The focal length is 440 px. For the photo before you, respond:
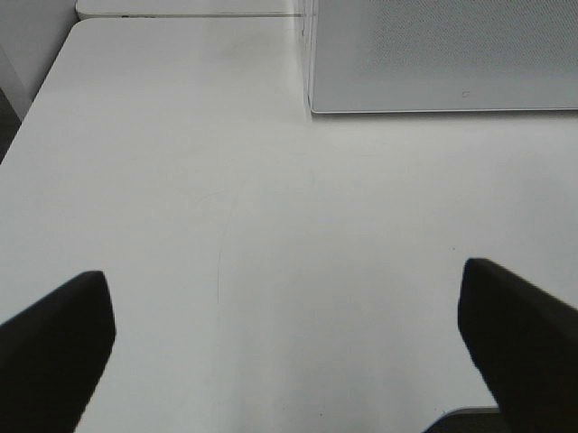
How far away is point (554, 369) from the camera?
0.277 feet

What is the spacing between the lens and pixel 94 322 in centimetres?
11.0

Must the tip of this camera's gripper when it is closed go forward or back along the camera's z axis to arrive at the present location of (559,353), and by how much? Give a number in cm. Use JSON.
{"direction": "back", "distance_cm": 3.8}

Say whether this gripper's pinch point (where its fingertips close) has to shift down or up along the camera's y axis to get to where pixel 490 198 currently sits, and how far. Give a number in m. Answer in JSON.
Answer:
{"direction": "up", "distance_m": 0.030}

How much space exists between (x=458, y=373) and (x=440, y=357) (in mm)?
16

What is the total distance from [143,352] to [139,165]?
0.214 m

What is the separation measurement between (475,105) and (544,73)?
0.075m

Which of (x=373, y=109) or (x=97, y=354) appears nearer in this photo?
(x=97, y=354)

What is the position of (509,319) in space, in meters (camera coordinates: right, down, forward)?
(0.049, 0.027, 0.099)

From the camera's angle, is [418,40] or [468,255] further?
[418,40]

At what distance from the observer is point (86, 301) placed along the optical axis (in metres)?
0.106

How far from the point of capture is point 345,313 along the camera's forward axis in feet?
1.225

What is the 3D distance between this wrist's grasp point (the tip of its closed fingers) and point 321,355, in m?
0.249

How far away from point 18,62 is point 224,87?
0.255m

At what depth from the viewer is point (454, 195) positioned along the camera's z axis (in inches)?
18.00

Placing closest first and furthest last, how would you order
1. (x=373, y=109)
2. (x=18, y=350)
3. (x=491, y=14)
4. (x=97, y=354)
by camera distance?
(x=18, y=350), (x=97, y=354), (x=491, y=14), (x=373, y=109)

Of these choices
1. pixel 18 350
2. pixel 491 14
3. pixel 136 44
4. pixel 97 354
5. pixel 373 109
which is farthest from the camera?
pixel 136 44

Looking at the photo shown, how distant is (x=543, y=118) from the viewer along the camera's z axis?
534mm

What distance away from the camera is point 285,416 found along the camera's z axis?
0.321 metres

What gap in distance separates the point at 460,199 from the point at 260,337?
0.244 m

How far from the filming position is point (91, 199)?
1.498ft

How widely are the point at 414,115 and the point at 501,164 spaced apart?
0.379 ft

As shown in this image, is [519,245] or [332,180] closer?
[519,245]

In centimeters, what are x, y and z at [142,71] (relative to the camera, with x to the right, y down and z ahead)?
(-19.7, -17.0, 60.9)

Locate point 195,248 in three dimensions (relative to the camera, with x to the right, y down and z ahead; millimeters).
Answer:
(-86, 48, 416)

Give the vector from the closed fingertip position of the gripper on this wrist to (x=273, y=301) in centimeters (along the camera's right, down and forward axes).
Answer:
(-1.2, 5.8, 25.9)

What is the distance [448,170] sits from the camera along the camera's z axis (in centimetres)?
48.1
